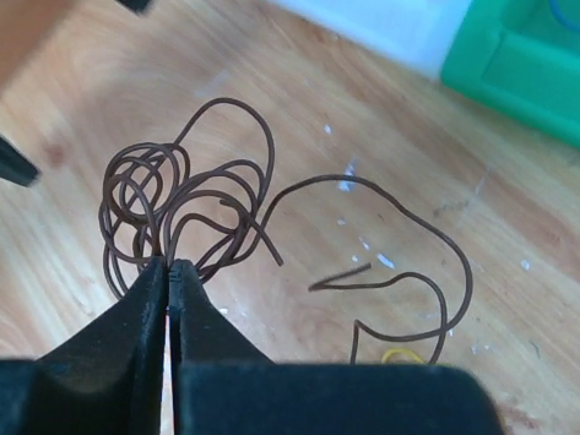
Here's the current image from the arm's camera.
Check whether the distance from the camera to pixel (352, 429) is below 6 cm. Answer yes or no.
Yes.
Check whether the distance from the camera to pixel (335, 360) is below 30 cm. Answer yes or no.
Yes.
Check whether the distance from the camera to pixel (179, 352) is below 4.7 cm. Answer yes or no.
No.
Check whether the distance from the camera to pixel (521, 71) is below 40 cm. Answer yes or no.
Yes.
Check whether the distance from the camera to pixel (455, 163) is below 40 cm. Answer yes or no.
Yes.
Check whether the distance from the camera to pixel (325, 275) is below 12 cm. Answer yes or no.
No.
